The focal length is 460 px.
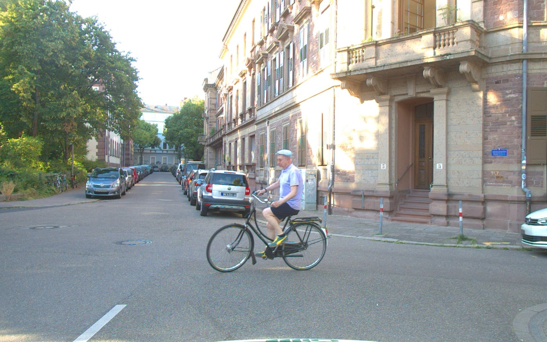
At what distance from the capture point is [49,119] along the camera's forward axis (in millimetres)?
30248

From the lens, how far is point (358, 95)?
635 inches

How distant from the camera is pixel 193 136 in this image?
7628 cm

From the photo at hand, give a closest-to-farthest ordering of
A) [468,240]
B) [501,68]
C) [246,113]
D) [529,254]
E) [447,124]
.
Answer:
[529,254] → [468,240] → [501,68] → [447,124] → [246,113]

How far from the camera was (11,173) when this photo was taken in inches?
886

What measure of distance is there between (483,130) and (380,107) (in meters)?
3.47

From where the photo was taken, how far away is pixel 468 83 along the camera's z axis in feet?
44.7

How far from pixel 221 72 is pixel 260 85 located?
87.4ft

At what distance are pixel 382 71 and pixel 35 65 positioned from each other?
2259 cm

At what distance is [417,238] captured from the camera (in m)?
11.8

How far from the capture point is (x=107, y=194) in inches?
960

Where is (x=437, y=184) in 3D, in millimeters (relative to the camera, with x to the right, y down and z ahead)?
(4917, 484, 14201)

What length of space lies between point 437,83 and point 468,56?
55.7 inches

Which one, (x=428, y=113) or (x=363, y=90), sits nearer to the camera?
(x=363, y=90)

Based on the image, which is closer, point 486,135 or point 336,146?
point 486,135

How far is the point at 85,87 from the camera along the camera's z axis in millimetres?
30979

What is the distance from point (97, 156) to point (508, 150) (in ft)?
168

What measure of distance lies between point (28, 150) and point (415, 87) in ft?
73.1

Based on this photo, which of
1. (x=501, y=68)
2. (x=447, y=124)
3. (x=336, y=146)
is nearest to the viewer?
(x=501, y=68)

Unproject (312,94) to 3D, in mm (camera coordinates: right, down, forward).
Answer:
(1456, -2972, 19368)

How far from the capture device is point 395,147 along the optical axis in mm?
15436

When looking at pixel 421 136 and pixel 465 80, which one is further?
pixel 421 136

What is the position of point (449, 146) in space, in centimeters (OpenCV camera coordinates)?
(521, -64, 1396)
